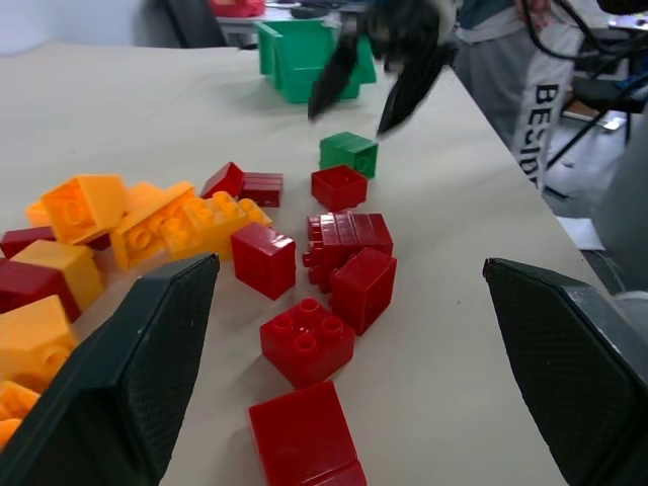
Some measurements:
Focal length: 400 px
[request] How far away from the viewer does the spot at (379, 301) sit? Report lengths in metres.
[reply] 0.210 m
[request] Report the depth value at the spot at (194, 368). Report lengths in metres.
[reply] 0.084 m
[request] between the spot at (194, 258) and the spot at (386, 39) which is further from camera
[reply] The spot at (386, 39)
[request] Looking at this photo, what's the depth of the spot at (292, 371)? Report lengths in metres.
[reply] 0.177 m
[request] Find out if the spot at (412, 84) is farther than 0.5 m from the camera
[reply] No
[request] How far is the spot at (379, 301) to the spot at (194, 258)? Report lengths in metres.
[reply] 0.133 m
[request] Tell me if the spot at (331, 97) is beyond 0.4 m from the camera.
[reply] No
